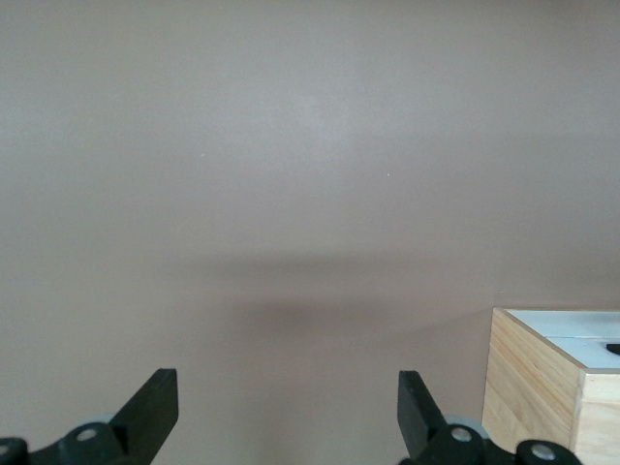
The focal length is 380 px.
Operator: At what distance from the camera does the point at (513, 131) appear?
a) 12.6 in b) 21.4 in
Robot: b
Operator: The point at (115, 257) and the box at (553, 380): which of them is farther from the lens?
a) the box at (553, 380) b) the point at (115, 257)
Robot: b
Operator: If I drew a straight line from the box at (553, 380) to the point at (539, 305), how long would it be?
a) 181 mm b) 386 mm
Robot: a
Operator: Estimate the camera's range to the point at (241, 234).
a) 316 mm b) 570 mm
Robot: b
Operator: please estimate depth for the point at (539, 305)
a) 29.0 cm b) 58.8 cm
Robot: b
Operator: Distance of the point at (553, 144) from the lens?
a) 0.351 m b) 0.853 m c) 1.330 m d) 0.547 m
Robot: d
